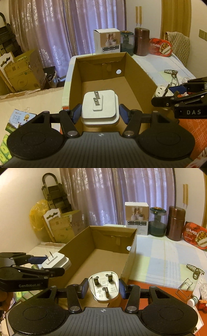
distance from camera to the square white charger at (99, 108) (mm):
135
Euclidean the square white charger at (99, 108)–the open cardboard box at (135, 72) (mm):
240
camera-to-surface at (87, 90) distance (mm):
401
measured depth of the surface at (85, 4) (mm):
1025
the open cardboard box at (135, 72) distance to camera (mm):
327
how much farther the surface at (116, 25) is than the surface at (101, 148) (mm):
1269
